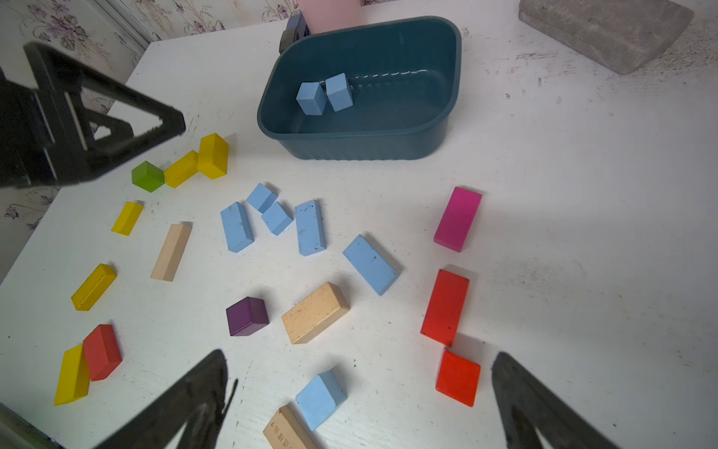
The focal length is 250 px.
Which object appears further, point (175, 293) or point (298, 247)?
point (175, 293)

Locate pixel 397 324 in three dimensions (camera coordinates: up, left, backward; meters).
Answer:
(-0.095, -0.038, -0.255)

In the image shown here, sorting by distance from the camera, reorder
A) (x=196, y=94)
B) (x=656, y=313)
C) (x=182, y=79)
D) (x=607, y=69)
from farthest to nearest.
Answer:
(x=182, y=79)
(x=196, y=94)
(x=607, y=69)
(x=656, y=313)

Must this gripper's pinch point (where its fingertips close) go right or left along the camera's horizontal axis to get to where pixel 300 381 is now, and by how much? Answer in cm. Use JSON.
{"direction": "left", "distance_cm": 6.2}

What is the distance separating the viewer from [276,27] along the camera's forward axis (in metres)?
0.51

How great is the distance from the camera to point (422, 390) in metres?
0.23

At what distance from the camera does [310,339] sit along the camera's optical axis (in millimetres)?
268

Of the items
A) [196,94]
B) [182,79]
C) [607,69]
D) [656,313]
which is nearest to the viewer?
[656,313]

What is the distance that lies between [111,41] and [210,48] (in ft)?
0.93

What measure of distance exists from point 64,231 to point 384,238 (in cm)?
58.8

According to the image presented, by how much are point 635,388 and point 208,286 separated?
1.431ft

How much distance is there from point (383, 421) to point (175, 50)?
0.79 m

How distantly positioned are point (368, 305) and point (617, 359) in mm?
210

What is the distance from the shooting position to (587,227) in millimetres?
240

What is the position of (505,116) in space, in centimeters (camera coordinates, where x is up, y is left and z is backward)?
(12.0, -17.5, -30.4)

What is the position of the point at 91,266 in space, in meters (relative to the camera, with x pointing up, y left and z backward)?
(-0.065, 0.434, -0.406)

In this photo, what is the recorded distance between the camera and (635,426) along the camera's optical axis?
0.613ft

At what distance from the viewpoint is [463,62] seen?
13.77 inches

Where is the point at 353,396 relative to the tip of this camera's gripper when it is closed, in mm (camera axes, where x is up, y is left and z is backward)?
(-105, 7, -148)

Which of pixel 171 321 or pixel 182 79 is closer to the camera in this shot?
pixel 171 321

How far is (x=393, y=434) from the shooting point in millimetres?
224

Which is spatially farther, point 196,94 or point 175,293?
point 196,94

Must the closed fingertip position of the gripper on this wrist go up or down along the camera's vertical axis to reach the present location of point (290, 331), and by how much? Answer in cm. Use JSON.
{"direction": "down", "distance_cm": 5.0}

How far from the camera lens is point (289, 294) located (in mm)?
297

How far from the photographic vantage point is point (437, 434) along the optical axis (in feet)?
0.71

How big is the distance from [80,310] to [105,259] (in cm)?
7.4

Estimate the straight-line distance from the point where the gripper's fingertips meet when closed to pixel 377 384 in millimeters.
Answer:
173
